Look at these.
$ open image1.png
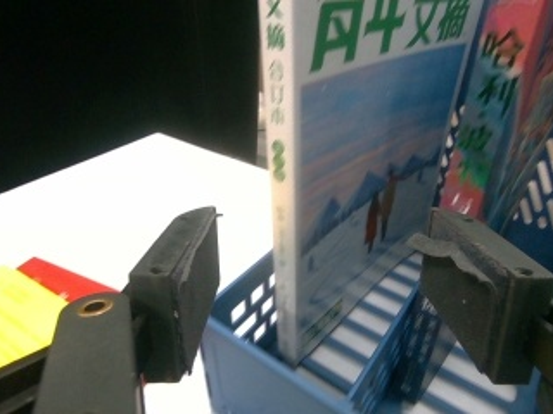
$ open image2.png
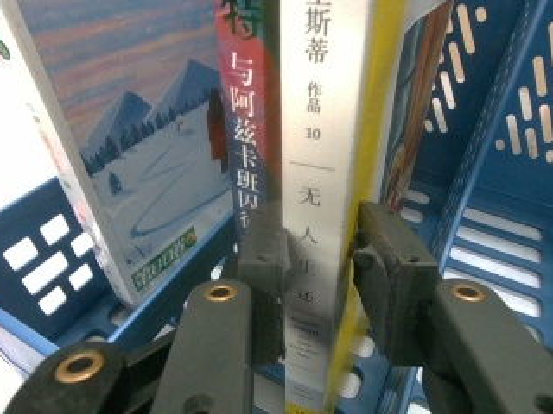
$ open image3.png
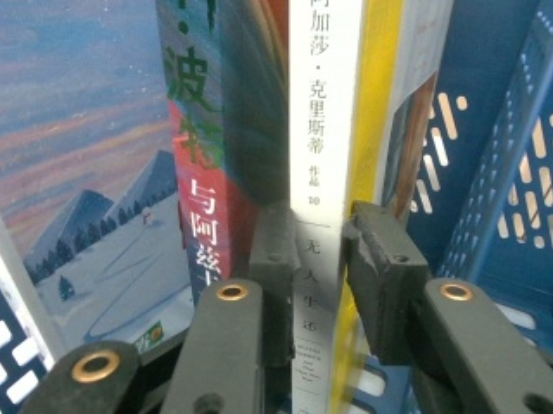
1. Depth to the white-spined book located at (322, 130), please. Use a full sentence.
From the lens, the white-spined book located at (322, 130) is about 78 millimetres away.
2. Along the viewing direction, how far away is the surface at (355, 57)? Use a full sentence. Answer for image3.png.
The surface at (355, 57) appears at a camera distance of 69 millimetres.
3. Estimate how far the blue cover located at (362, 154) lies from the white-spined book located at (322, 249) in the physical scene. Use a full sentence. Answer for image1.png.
The Euclidean distance from the white-spined book located at (322, 249) to the blue cover located at (362, 154) measures 62 millimetres.
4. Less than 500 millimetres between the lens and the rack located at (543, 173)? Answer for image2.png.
yes
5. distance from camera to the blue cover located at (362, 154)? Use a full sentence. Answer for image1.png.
Judging by eye, the blue cover located at (362, 154) is 224 millimetres from the camera.
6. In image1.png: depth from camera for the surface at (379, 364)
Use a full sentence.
From the lens, the surface at (379, 364) is about 178 millimetres away.
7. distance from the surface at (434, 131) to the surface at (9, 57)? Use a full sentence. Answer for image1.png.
The surface at (434, 131) and the surface at (9, 57) sit about 1192 millimetres from each other.
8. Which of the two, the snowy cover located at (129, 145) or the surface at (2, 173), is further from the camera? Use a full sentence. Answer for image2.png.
Comparing the snowy cover located at (129, 145) with the surface at (2, 173), the object at greater depth is the surface at (2, 173).
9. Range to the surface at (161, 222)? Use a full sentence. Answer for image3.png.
The surface at (161, 222) lies at roughly 186 millimetres from the camera.
